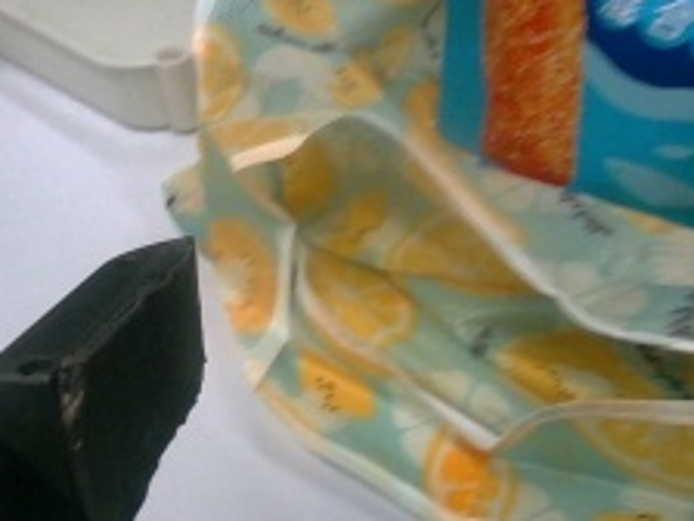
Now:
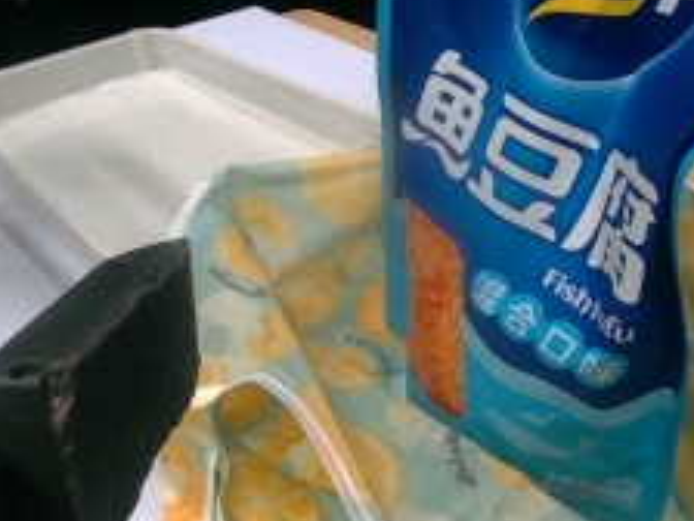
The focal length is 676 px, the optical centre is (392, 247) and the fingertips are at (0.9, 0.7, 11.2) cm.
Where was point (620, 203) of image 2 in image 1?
out of view
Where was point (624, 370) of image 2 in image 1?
out of view
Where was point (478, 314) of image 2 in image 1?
[609, 32]
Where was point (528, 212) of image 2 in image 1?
out of view
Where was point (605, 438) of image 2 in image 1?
out of view
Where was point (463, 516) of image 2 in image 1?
[603, 264]
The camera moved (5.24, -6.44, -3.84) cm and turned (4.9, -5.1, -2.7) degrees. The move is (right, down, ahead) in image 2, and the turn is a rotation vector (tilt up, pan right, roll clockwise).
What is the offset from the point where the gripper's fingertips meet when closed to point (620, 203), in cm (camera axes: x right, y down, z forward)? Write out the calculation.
In image 1: out of view, so can't triangulate
Depth ≈ 18.5 cm
Right of the camera = (x - centre x) * depth / focal length = (620 - 392) * 18.5 / 676 = 6.2 cm
Down from the camera = (y - centre y) * depth / focal length = (203 - 247) * 18.5 / 676 = -1.2 cm
From the fingertips = (right, down, depth) - fingertips = (6.2, -1.2, 18.5) - (0.9, 0.7, 11.2) = (5.3, -1.9, 7.3) cm
Between the fingers? no
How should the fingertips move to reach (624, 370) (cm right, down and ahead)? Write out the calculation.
In image 1: out of view, so can't triangulate
Depth ≈ 19.6 cm
Right of the camera = (x - centre x) * depth / focal length = (624 - 392) * 19.6 / 676 = 6.7 cm
Down from the camera = (y - centre y) * depth / focal length = (370 - 247) * 19.6 / 676 = 3.6 cm
From the fingertips = (right, down, depth) - fingertips = (6.7, 3.6, 19.6) - (0.9, 0.7, 11.2) = (5.8, 2.9, 8.4) cm
Between the fingers? no
